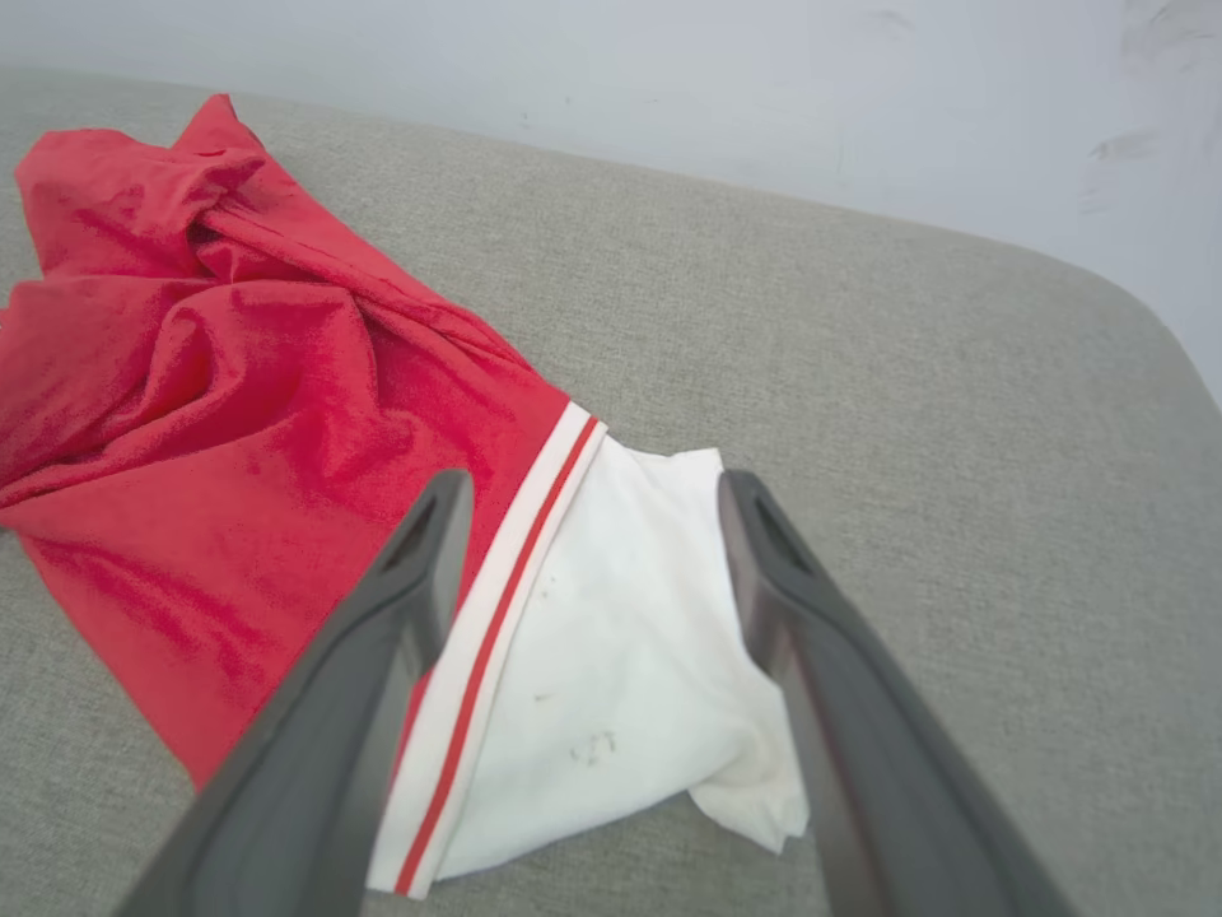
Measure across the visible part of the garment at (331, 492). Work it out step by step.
Physical size ≈ 17.4 cm
Edge pixels: (174, 752), (448, 302)
Size in pixels = √((448 − 174)² + (752 − 302)²) = 527 px
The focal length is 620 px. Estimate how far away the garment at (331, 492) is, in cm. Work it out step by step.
Depth = focal length × physical size ÷ size in pixels = 620 × 17.4 ÷ 527 = 20.5 cm
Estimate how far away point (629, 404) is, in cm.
25.9
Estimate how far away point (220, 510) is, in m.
0.191
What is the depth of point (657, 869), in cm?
17.0
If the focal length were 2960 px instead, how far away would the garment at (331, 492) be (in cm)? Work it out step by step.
Depth = focal length × physical size ÷ size in pixels = 2960 × 17.4 ÷ 527 = 97.7 cm
